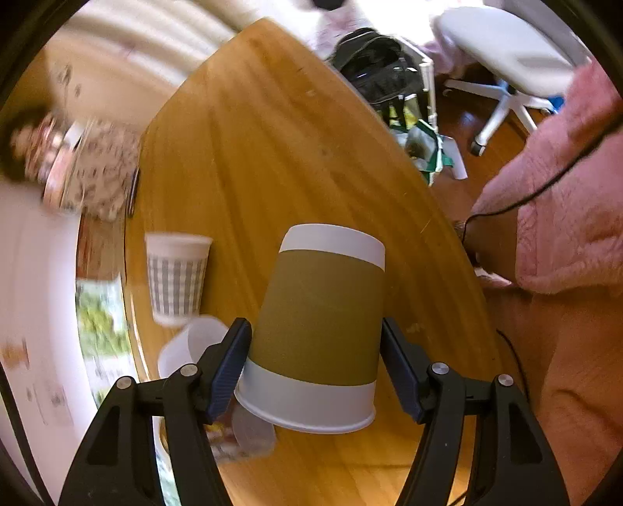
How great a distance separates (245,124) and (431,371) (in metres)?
0.285

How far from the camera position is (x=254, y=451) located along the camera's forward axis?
0.142 metres

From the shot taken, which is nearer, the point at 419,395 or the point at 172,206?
the point at 419,395

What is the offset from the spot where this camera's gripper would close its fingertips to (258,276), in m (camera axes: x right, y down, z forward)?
(-0.046, -0.020, 0.074)

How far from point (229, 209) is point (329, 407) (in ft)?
0.683

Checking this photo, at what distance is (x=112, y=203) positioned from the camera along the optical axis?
1.223 feet

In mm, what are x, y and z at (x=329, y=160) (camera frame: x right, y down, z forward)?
(14, -82, 186)

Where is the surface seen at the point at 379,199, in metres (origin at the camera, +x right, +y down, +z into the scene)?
(0.048, -0.044, 0.165)

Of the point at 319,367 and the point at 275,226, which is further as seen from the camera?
the point at 275,226

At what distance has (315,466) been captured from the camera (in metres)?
0.162

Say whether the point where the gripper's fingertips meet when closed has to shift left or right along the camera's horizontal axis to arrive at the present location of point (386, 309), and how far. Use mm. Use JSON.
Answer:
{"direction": "right", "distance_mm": 51}

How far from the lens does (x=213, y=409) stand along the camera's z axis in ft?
0.202

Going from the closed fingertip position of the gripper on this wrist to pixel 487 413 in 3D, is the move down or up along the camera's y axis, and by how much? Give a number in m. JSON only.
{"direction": "down", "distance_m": 0.017}

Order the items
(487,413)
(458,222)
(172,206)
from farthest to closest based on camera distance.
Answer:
(458,222) → (172,206) → (487,413)

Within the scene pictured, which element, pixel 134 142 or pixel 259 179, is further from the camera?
pixel 134 142

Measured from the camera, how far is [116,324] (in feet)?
1.140

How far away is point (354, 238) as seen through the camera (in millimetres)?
95

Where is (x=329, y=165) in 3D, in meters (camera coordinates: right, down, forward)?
(0.014, -0.078, 0.185)

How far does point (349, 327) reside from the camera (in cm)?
8.5

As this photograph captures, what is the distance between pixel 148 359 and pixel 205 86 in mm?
474

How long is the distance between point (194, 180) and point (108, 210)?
1.071ft

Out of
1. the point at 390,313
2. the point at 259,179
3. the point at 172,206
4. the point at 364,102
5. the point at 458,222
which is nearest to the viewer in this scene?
the point at 390,313

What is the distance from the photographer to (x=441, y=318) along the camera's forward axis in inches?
5.44

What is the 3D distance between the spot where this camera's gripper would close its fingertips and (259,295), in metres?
0.085

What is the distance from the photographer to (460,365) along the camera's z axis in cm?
12.8

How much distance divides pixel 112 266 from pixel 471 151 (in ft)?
3.946

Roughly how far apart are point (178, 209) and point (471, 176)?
936mm
